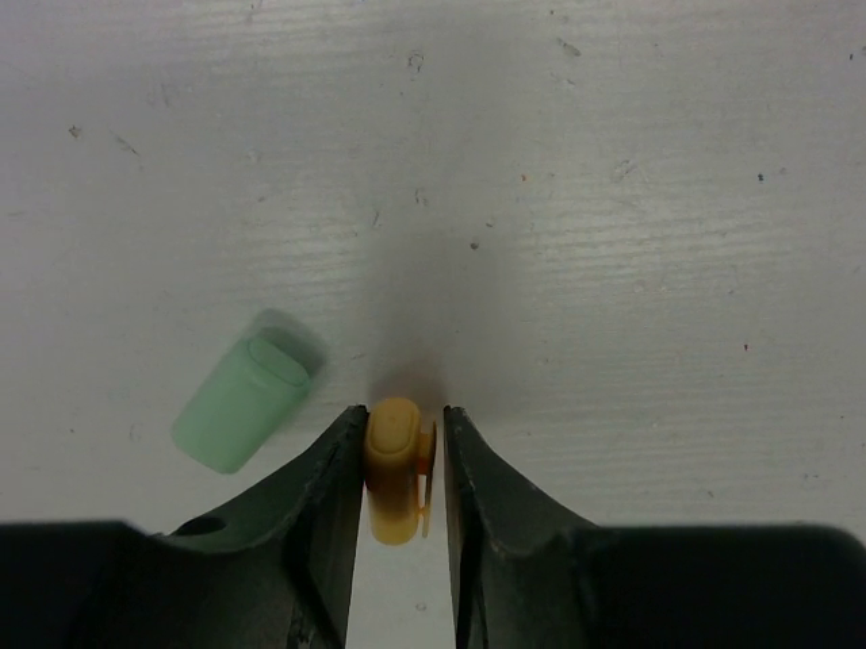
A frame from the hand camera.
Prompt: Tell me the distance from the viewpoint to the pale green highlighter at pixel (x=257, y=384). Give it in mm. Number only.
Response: 139

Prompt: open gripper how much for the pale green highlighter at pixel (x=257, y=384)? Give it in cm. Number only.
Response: 2.3

